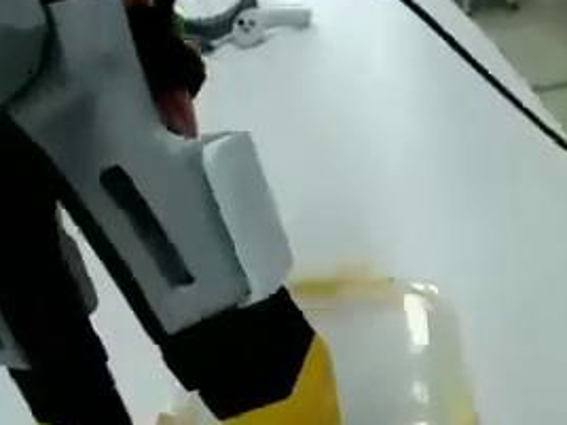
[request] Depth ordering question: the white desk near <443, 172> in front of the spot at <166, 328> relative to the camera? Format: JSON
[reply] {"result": false}
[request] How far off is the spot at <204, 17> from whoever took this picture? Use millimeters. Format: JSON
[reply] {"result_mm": 785}
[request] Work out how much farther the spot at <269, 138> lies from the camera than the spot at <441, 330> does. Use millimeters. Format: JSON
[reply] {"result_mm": 221}
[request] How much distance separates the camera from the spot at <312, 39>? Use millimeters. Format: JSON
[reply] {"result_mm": 641}
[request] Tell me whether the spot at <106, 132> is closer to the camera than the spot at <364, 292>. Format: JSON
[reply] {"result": true}
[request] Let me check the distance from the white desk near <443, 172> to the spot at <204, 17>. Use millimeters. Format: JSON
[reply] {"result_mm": 639}
